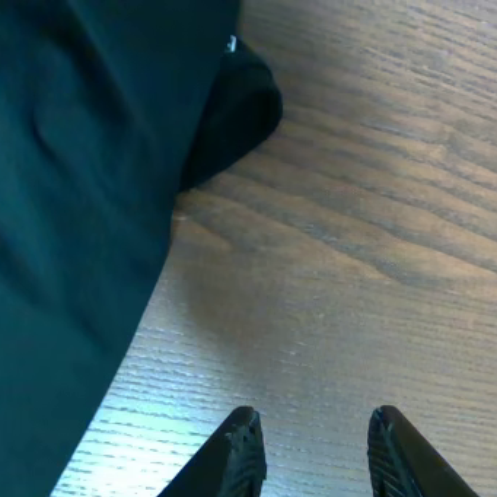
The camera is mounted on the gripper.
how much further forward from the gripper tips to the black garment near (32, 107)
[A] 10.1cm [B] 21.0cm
A
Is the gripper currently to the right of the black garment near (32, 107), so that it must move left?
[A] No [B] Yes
B
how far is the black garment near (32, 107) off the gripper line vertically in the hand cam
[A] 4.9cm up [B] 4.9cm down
A
